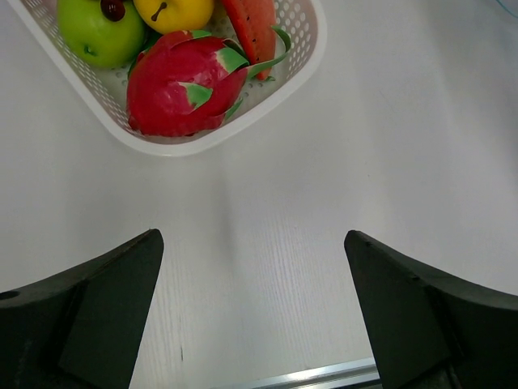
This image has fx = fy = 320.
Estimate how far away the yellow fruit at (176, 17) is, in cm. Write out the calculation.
True size: about 6.4 cm
Edges: (142, 17), (210, 17)
Apparent size = 210 - 142 = 68 px
Distance from the camera = focal length * true size / apparent size = 320 * 6.4 / 68 = 30.1 cm
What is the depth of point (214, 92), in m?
0.283
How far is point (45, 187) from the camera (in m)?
0.338
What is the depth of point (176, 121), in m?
0.290
